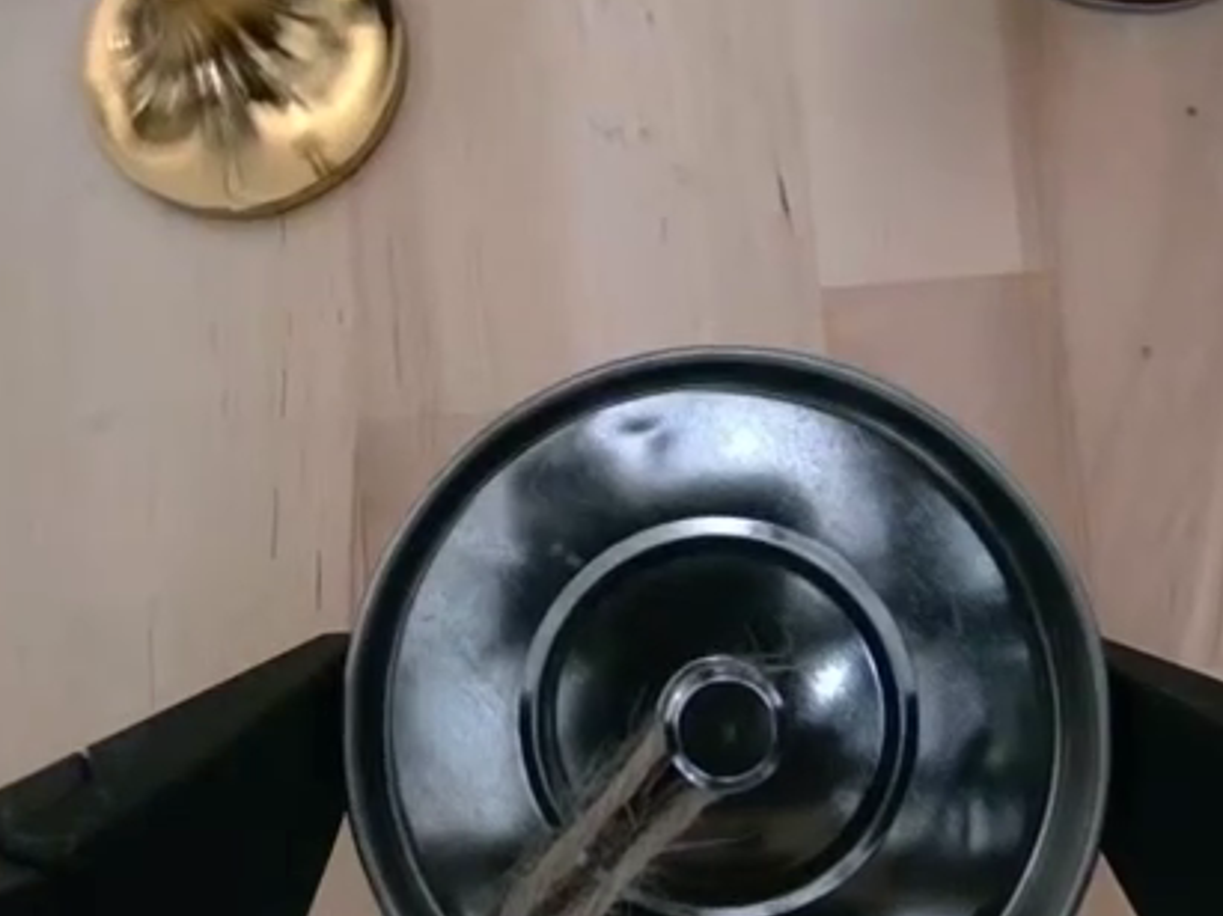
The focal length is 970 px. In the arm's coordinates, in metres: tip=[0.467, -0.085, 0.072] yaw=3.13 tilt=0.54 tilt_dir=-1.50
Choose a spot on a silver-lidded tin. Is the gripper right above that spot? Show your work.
Silver-lidded tin: pixel (724, 715)
Spot straight below the gripper: (716, 686)
Gap right in the image ≈ 0.000 m
Gap up in the image ≈ -0.003 m
Image right, in the arm's axes = (cos(yaw), sin(yaw)) = (cos(3.13), sin(3.13)) = (-1.000, 0.012)
Image up, in the arm's axes = (-sin(yaw), cos(yaw)) = (-0.012, -1.000)
Move = gap right × image right + gap up × image up = 0.000 × (-1.000, 0.012) + (-0.003) × (-0.012, -1.000) = (0.000, 0.003) m
Goal = tip + move = (0.467, -0.085) + (0.000, 0.003) = (0.467, -0.082) m
Length of the move = √(0.000² + 0.003²) = 0.003 m
Lined up (within 0.02 m)? 0.003 < 0.02, so yes
